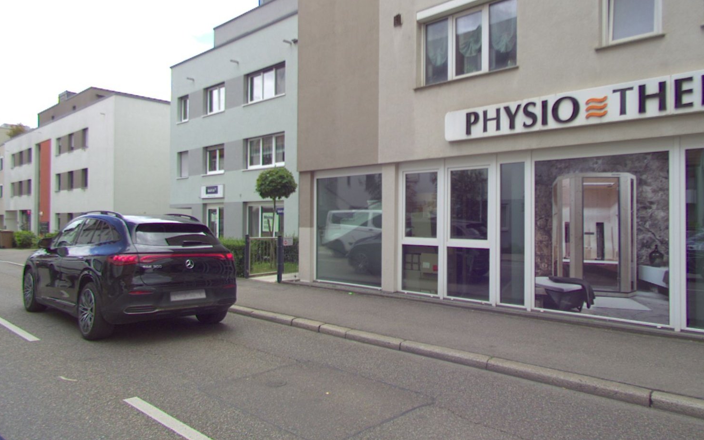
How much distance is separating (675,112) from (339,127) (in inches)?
246

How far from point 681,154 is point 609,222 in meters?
1.25

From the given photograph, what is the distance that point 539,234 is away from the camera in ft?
24.4

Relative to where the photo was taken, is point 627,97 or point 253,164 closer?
point 627,97

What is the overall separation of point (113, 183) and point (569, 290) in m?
30.1

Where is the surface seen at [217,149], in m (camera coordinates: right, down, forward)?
(-6.26, -3.22, 22.61)

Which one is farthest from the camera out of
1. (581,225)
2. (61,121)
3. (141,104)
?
(61,121)

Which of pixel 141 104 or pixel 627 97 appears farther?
pixel 141 104

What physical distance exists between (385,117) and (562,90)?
344 cm

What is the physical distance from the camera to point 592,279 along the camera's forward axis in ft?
22.6

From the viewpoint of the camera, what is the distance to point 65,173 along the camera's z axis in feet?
123

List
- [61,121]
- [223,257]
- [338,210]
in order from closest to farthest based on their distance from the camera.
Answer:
[223,257]
[338,210]
[61,121]

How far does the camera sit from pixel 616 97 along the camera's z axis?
6387 mm

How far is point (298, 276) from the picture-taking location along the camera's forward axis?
11.3 metres

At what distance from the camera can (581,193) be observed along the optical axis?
701 cm

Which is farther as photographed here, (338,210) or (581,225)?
(338,210)

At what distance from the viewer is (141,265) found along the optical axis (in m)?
5.55

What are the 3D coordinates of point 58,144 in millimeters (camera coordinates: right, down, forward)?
(-23482, -5867, 39356)

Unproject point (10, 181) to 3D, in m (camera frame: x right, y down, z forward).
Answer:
(-34.01, -3.77, 49.26)

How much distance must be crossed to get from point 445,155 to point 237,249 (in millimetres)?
4110

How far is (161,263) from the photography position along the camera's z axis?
5240 millimetres

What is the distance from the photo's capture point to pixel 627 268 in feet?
21.4

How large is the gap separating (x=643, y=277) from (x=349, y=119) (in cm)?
616
